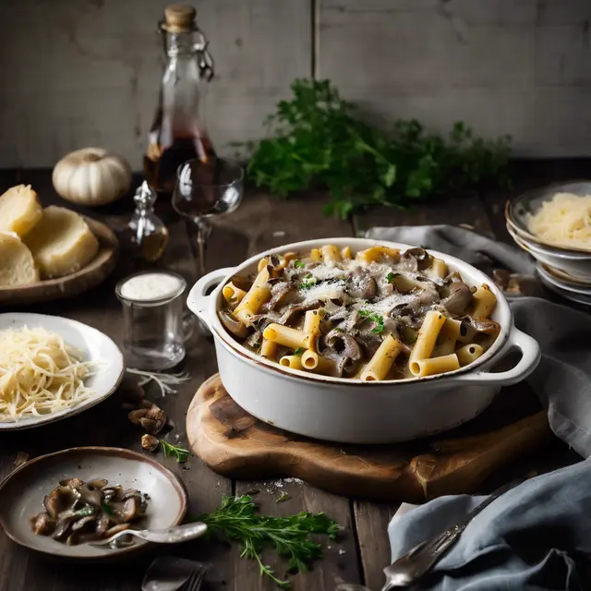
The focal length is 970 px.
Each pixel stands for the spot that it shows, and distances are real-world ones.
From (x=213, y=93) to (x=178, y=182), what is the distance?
2.60 ft

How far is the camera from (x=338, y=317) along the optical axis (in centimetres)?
201

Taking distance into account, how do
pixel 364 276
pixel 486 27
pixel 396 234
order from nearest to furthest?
pixel 364 276 < pixel 396 234 < pixel 486 27

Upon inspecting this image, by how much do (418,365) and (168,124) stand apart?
1.52 meters

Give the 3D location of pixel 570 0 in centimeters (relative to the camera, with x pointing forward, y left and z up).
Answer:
(336, -96, 103)

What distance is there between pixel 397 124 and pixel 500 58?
17.5 inches

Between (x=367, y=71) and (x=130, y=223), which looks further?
(x=367, y=71)

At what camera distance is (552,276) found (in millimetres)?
2631

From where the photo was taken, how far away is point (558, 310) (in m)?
2.31

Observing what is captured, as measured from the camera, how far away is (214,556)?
177 cm

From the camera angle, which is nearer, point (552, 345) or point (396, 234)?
point (552, 345)

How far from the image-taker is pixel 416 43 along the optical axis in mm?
3414

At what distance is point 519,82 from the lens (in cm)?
351

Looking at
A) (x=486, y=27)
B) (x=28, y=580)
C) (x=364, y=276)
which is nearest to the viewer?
(x=28, y=580)

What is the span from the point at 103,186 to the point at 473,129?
1399 millimetres

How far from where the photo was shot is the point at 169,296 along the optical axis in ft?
7.66

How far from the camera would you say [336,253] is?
227 centimetres

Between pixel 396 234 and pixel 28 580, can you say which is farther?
pixel 396 234

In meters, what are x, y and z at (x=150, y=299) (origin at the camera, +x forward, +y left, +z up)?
(2.32, 0.35, -0.01)

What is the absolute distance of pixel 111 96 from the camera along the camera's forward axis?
3.47 m

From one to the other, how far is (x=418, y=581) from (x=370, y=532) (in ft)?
0.65

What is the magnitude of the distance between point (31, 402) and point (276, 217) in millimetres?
1318

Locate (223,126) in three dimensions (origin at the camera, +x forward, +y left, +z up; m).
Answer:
(3.54, 0.26, 0.62)
